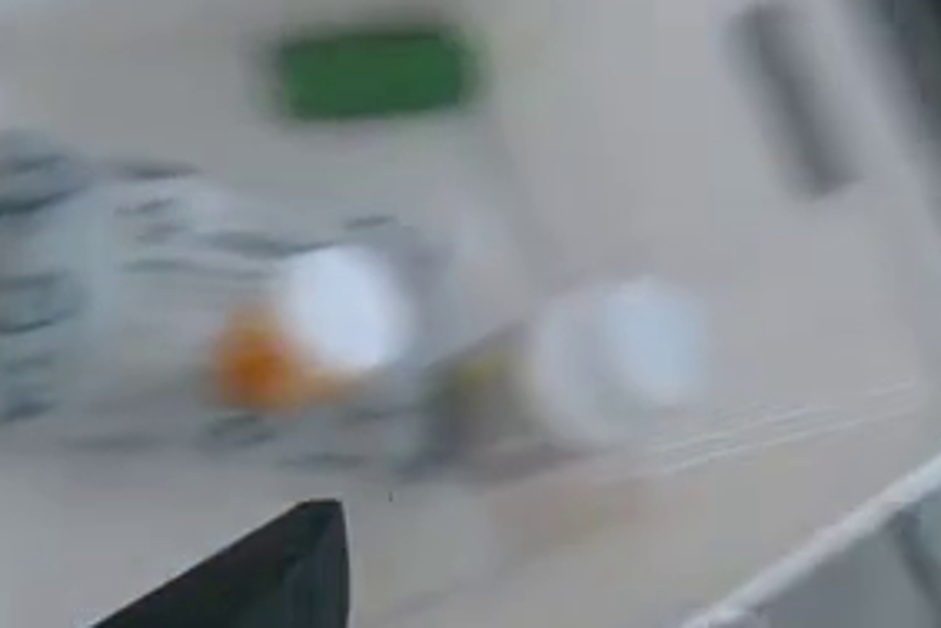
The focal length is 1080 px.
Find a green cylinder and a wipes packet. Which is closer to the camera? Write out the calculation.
Green cylinder: pixel (374, 71), depth ≈ 50.9 cm
Wipes packet: pixel (118, 304), depth ≈ 38.2 cm
Compare the depths: 38.2 < 50.9
Closer: wipes packet
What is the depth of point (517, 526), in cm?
50.5
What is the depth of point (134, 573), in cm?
40.0
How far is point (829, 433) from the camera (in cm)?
44.7
